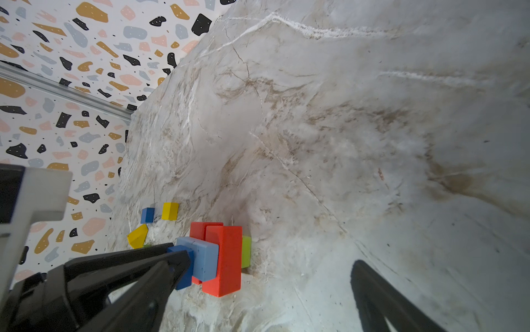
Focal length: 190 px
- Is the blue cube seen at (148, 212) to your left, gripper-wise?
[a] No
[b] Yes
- b
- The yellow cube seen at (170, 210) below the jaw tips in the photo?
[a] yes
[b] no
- b
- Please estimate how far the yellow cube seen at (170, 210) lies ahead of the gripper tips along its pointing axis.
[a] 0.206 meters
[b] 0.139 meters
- a
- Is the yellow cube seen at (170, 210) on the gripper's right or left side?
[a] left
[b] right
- a
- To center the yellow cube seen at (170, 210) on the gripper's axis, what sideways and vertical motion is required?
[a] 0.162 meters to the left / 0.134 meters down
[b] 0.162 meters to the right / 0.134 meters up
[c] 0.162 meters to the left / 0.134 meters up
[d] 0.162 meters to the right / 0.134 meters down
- a
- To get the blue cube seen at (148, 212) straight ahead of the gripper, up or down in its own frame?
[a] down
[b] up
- a
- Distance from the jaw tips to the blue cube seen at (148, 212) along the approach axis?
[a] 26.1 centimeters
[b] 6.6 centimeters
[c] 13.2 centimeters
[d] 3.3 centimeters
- a
